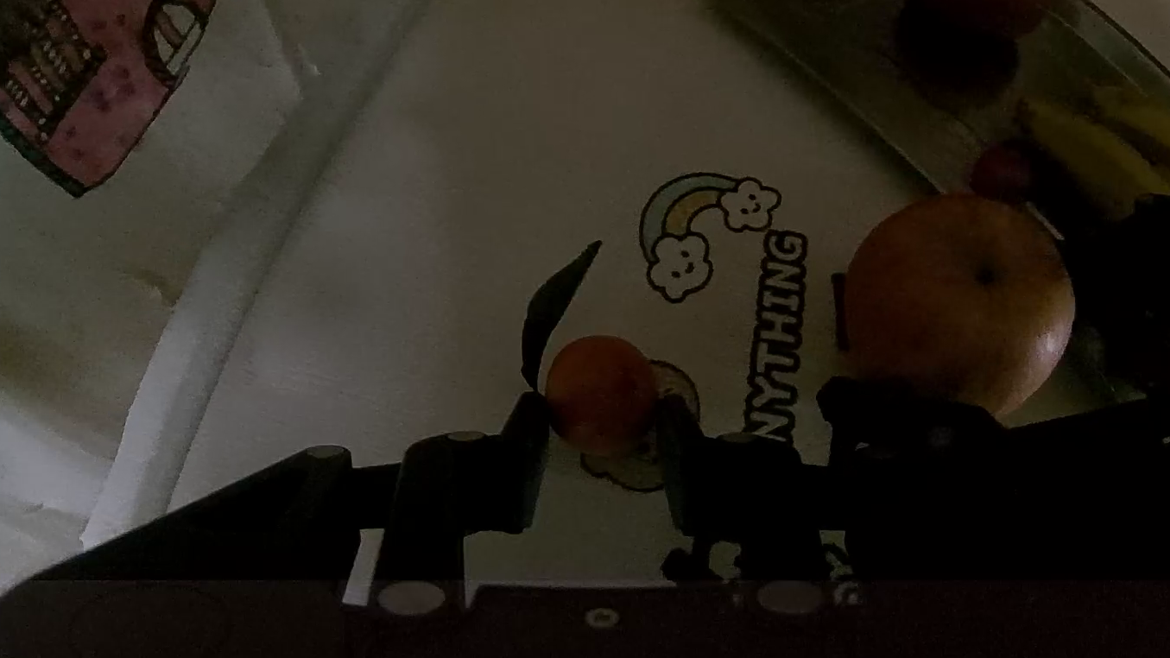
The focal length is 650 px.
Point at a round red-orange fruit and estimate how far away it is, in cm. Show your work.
Pixel: (602, 384)
Edges: (588, 453), (612, 335)
Size in the image = √((612 - 588)² + (453 - 335)²) = 120 px
True size ≈ 2.9 cm
Distance = focal length · true size / size in the image = 650 · 2.9 / 120 = 15.7 cm
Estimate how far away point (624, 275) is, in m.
0.202
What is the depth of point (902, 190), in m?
0.218
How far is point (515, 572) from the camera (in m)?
0.155
